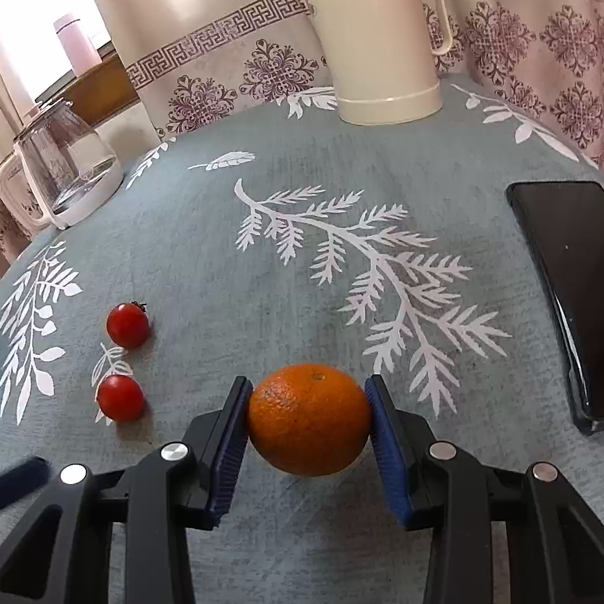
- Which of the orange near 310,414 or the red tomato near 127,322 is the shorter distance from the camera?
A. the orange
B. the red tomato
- A
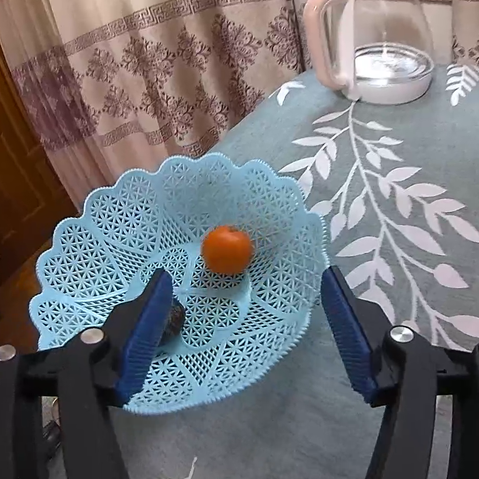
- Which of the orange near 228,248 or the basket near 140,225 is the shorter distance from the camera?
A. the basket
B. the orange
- B
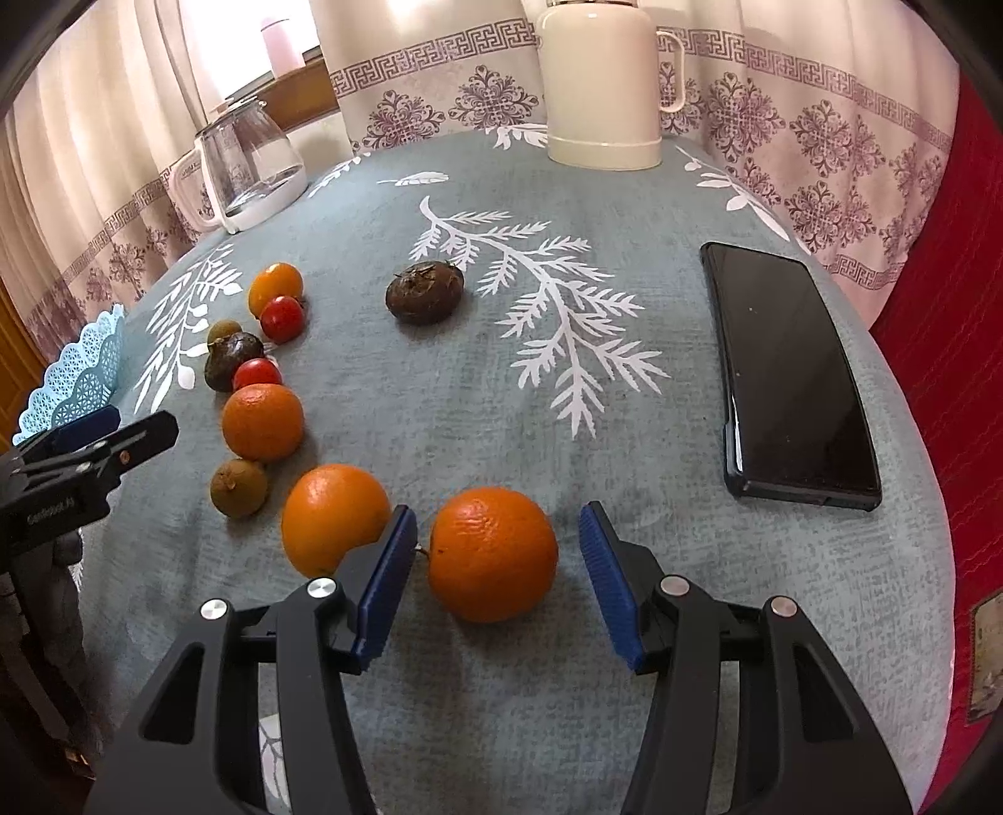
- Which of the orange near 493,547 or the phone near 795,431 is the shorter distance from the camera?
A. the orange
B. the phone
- A
